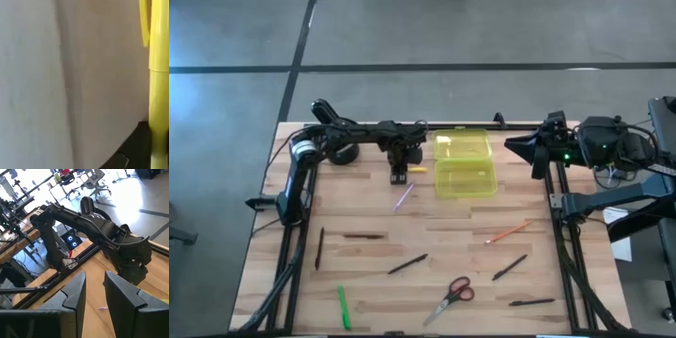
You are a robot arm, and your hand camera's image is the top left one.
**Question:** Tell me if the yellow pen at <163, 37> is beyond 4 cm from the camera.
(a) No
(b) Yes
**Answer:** b

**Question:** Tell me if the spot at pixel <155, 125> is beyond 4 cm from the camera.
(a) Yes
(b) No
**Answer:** a

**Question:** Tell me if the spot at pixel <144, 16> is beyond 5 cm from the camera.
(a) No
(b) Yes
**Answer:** b

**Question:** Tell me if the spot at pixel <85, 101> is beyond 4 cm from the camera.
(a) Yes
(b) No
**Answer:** a

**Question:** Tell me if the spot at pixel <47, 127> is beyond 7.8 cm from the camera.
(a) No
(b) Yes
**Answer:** b

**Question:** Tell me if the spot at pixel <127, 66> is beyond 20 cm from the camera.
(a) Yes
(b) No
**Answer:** b

